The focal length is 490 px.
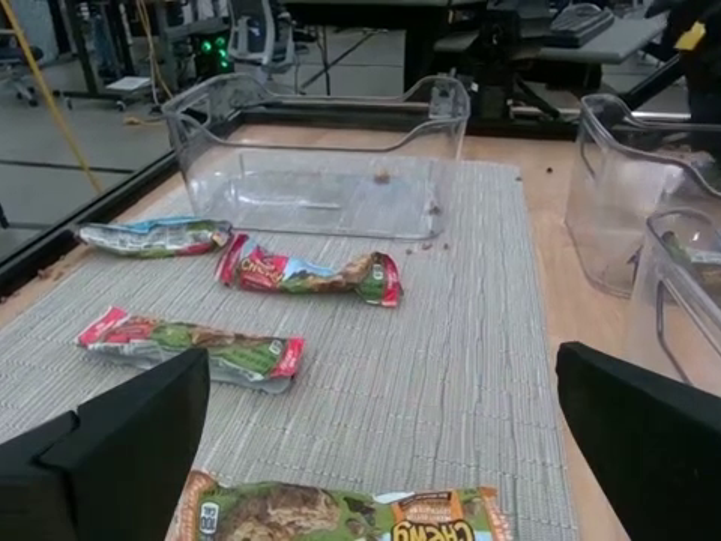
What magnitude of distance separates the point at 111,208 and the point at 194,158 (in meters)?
0.10

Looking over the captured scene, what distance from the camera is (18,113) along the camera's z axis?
13.595ft

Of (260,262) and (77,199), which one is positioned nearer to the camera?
(260,262)

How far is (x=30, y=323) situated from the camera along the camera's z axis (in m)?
0.32

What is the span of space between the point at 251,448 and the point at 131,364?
0.10 m

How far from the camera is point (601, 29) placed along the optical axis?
1.03 m

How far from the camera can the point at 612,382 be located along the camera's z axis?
0.09 meters

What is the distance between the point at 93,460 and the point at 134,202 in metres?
0.49

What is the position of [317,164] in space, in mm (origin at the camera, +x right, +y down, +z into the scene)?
(-41, -98, 453)

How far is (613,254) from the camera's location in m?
0.36

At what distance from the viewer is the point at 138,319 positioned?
30.6 centimetres

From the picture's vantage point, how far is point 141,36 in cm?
436.1

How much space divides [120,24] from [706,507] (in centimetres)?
522.1

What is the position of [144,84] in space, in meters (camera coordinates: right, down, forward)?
(-1.964, -1.688, 4.317)

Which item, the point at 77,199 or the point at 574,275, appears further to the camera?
the point at 77,199

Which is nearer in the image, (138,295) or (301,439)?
(301,439)

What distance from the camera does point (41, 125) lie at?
3.85 m

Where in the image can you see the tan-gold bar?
[331,510]
